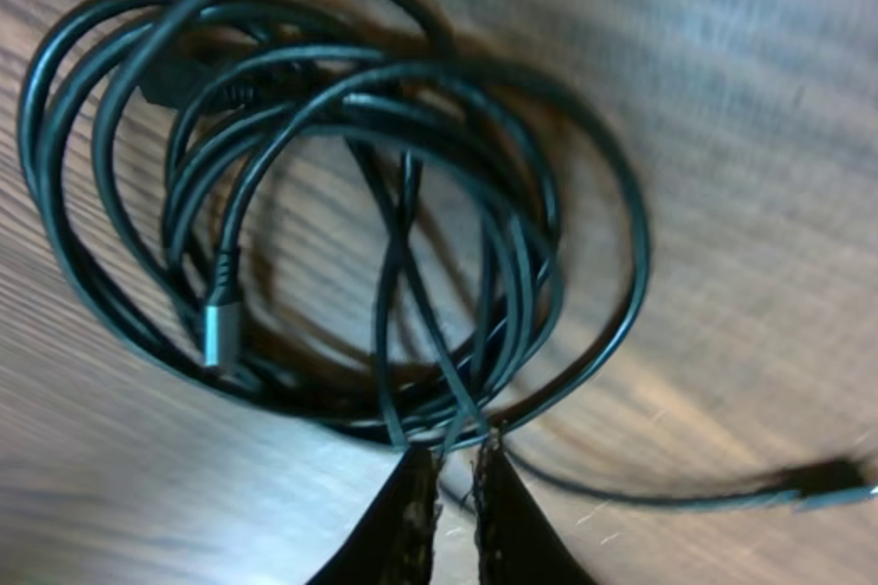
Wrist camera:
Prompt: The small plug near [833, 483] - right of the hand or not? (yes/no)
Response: yes

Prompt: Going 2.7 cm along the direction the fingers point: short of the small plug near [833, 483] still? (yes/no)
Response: yes

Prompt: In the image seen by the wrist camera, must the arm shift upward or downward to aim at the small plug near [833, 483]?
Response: down

